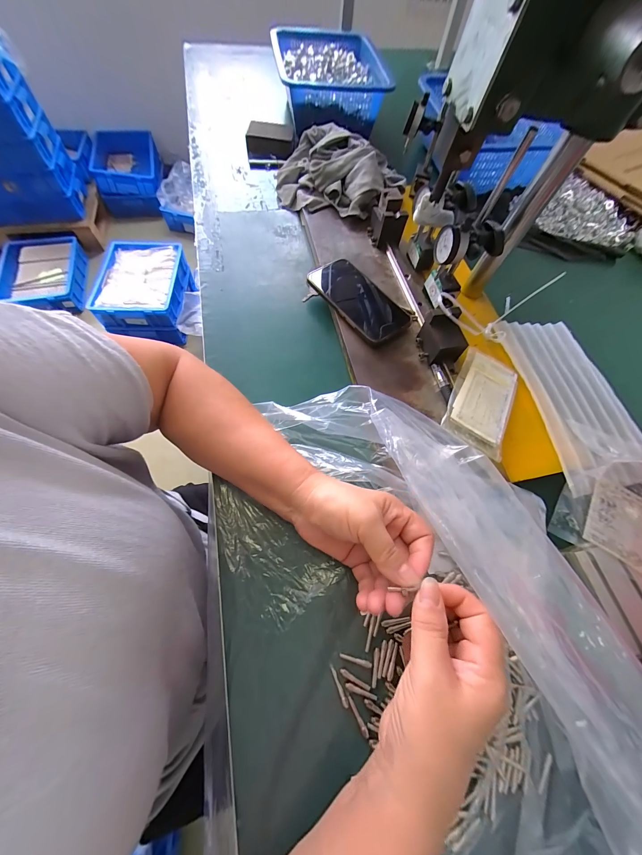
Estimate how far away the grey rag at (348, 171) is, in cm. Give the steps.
Opposite edges: (276, 179), (405, 179)
Actual size ≈ 23.9 cm
Size in pixels = 405 − 276 = 129 px
Focal length ≈ 290 px
Depth = focal length × actual size ÷ size in pixels = 290 × 23.9 ÷ 129 = 53.7 cm
